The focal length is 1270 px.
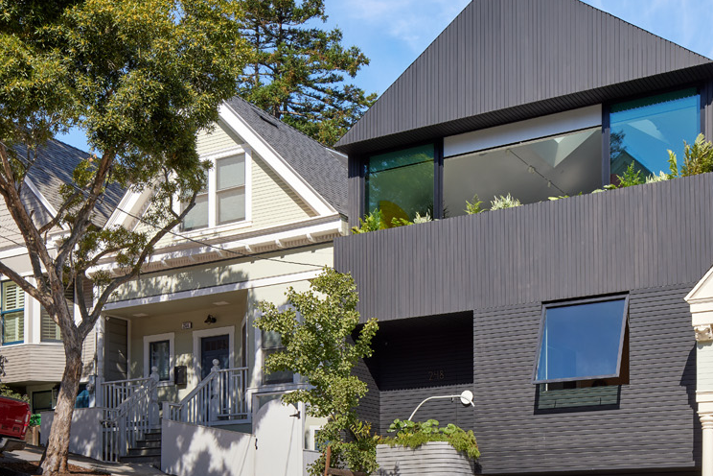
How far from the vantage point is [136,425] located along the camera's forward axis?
87.0ft

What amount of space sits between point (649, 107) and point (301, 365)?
7140mm

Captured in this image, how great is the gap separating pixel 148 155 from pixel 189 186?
4.80 feet

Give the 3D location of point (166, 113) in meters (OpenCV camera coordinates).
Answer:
(-3.10, -2.04, 20.88)

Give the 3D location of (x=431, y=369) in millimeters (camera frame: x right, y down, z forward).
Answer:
(1351, 2342, 22800)

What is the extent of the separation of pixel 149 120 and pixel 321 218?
476cm

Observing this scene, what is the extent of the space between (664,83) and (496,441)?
6.39 m

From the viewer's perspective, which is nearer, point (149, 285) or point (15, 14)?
point (15, 14)

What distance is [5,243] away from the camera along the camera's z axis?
103 feet

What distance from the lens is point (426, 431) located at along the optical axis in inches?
807

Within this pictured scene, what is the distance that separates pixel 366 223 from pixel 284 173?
9.32 feet

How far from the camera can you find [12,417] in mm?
21275

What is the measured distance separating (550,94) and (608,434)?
5.64m

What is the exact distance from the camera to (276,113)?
47.0 m

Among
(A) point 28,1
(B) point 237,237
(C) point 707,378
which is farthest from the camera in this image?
(B) point 237,237

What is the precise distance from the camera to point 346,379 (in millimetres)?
18476

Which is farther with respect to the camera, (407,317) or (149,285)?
(149,285)

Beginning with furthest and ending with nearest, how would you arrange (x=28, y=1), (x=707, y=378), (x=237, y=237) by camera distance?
(x=237, y=237), (x=28, y=1), (x=707, y=378)

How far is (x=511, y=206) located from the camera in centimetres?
2138

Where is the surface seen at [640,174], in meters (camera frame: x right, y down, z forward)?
(4.62, -1.03, 20.39)

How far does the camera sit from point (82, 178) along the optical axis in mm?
23427

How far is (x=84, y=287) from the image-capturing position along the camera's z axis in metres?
24.0
